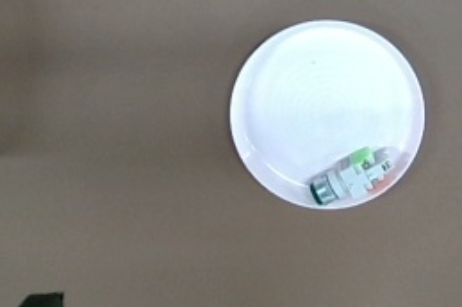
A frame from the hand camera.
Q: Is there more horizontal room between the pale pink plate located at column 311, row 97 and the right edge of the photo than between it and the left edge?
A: no
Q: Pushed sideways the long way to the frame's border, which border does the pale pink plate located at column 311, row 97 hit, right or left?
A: left
